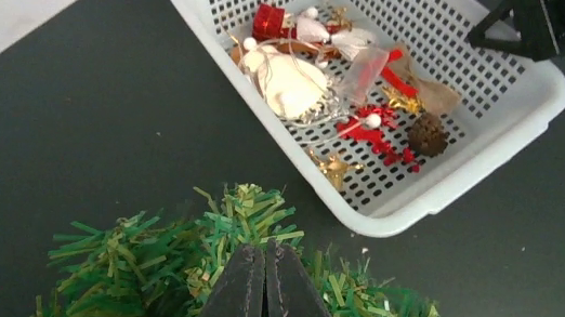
Splitting the image down the middle, would the right piece hold more or less of the brown ball than the left piece?
more
Which side of the image is free of the brown ball, right or left?
left
